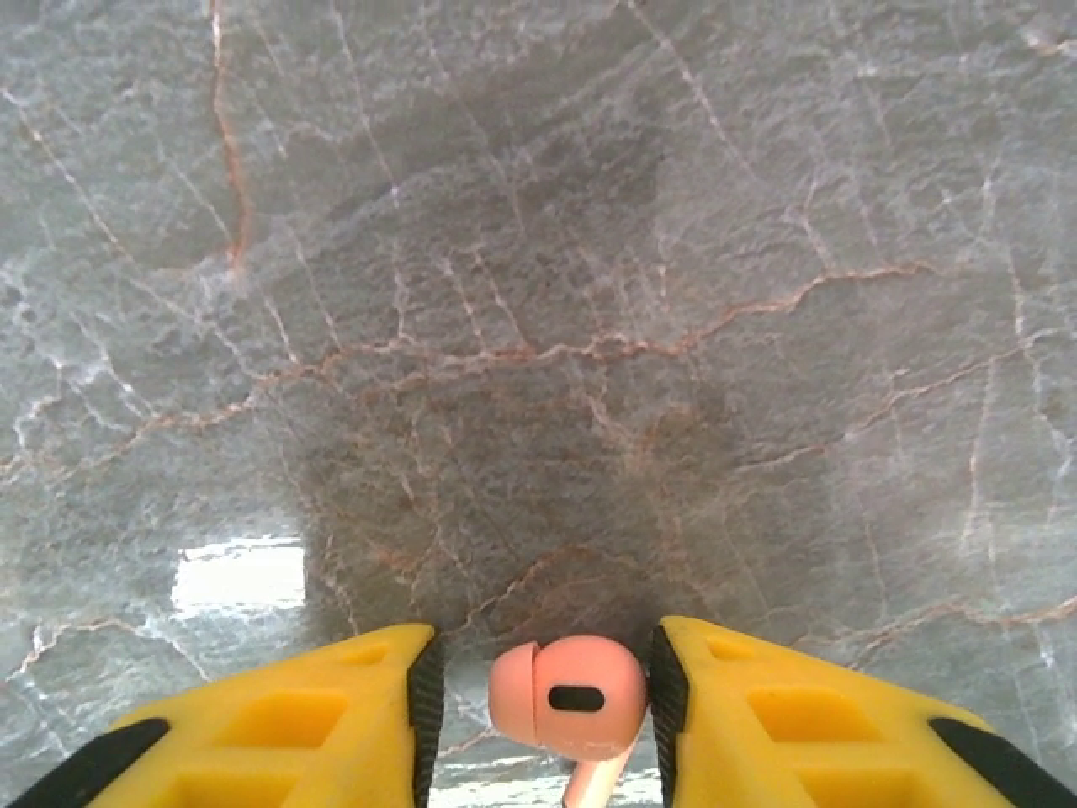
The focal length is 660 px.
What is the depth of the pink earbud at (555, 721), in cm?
8.9
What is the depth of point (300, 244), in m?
0.076
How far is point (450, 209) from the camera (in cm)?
7.6
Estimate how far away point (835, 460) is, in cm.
8.6
